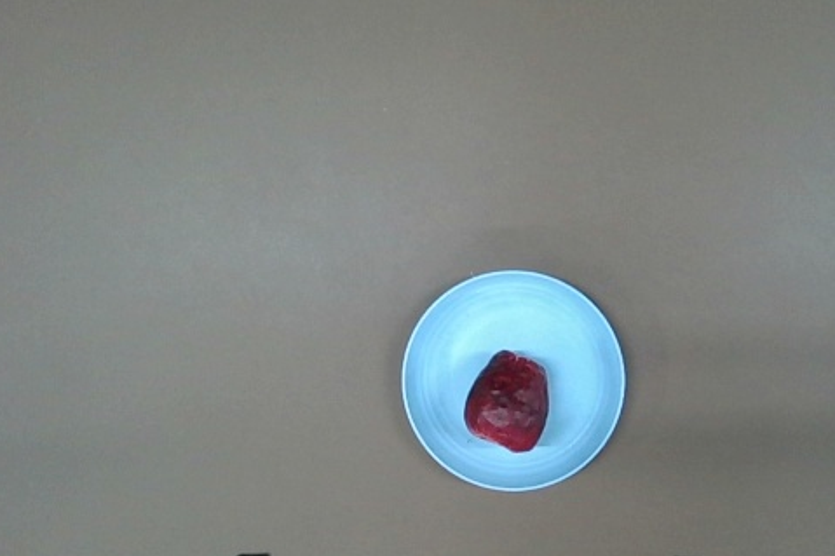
If you measured both the light blue plate @ (527,312) and the dark red apple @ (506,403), which would turn out narrower?
dark red apple
To put the dark red apple at the light blue plate @ (527,312), which way in the frame must it move? Answer with up or down.
up
